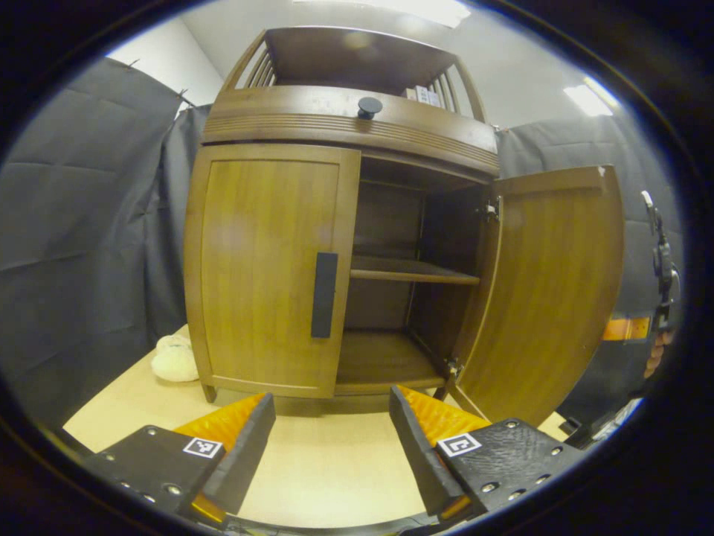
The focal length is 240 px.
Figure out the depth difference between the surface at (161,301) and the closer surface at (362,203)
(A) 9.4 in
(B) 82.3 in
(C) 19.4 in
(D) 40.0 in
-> (A) 9.4 in
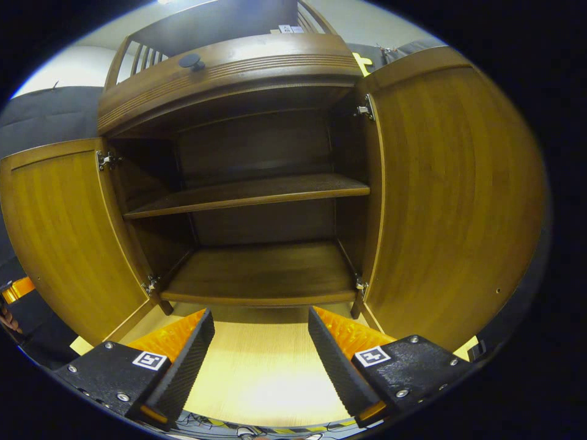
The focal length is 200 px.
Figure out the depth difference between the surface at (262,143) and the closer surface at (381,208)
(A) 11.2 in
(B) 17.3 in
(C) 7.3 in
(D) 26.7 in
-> (A) 11.2 in
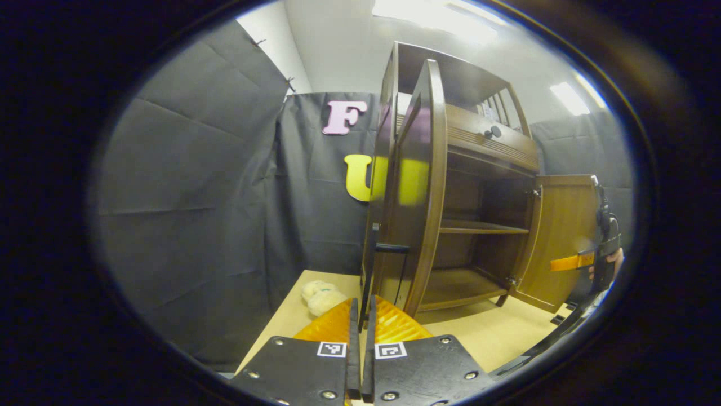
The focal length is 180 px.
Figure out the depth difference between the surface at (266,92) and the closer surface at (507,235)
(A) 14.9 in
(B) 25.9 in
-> (A) 14.9 in
